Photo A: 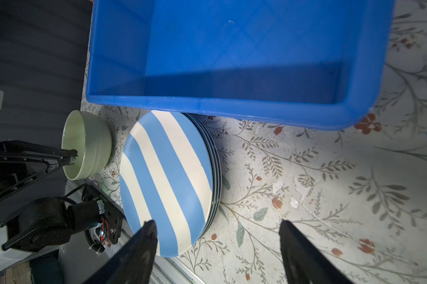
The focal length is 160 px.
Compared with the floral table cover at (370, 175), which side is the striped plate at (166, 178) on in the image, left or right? Left.
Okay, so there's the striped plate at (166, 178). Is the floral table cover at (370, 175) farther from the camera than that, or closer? Closer.
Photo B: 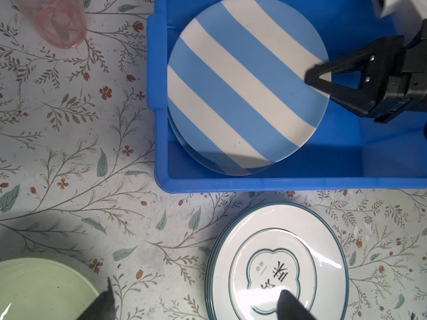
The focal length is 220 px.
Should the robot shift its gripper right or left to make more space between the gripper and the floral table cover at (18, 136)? Right.
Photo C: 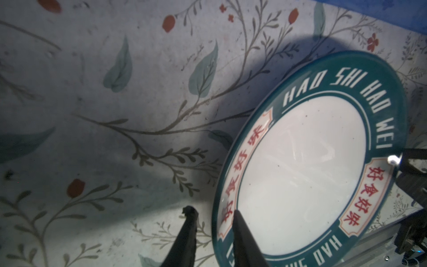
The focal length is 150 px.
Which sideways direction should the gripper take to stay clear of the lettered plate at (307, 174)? Left.
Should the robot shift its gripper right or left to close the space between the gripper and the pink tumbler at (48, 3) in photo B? Left.
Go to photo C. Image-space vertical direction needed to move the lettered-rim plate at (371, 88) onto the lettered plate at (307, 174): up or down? Down.
